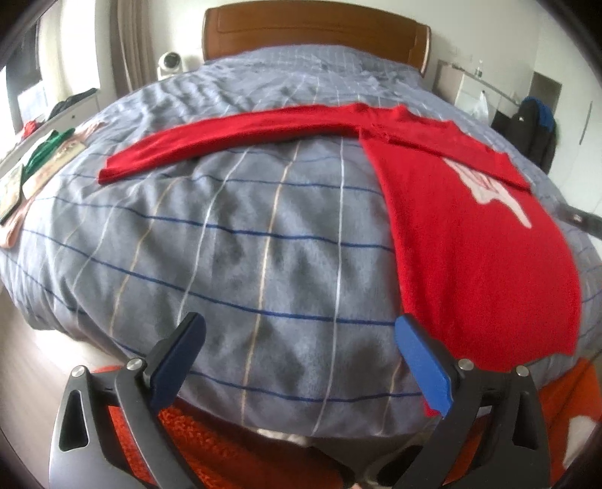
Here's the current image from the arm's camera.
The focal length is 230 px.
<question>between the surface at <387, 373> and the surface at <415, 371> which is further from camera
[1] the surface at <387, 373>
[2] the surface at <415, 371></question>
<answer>1</answer>
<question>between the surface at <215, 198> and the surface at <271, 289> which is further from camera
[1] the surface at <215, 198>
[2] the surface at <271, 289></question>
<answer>1</answer>
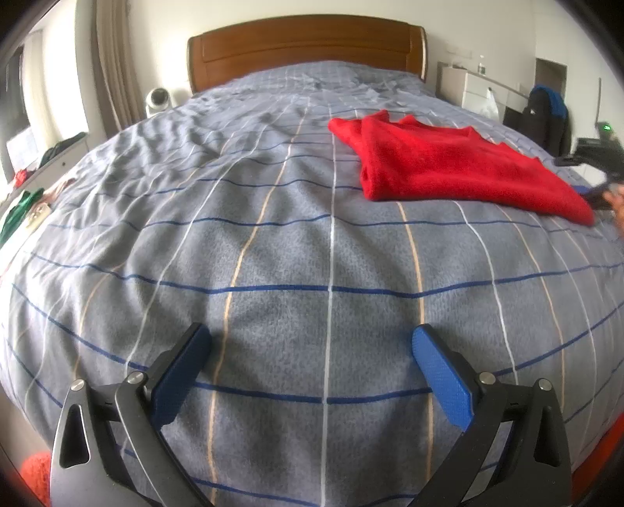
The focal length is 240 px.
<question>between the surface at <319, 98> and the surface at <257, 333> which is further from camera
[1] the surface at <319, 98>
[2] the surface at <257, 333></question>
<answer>1</answer>
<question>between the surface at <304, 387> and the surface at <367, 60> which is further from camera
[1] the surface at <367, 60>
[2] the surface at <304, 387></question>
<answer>1</answer>
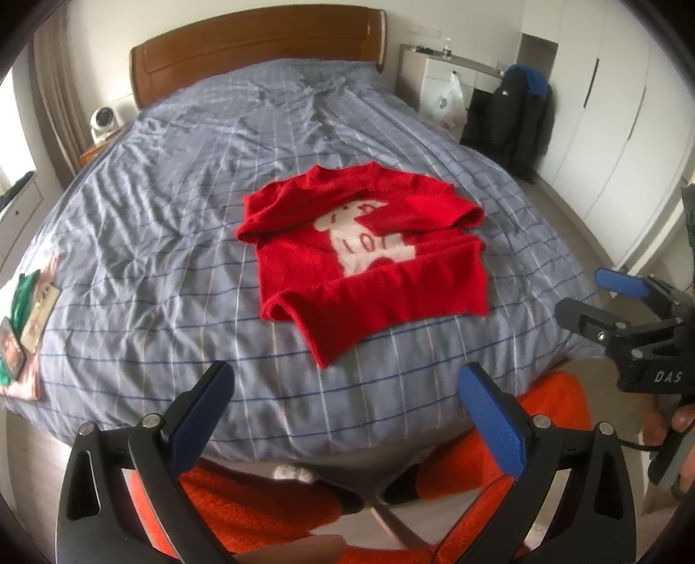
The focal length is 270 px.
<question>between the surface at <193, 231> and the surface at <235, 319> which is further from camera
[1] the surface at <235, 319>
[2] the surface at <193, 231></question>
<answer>2</answer>
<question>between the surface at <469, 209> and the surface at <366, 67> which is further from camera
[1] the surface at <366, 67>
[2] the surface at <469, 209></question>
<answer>1</answer>
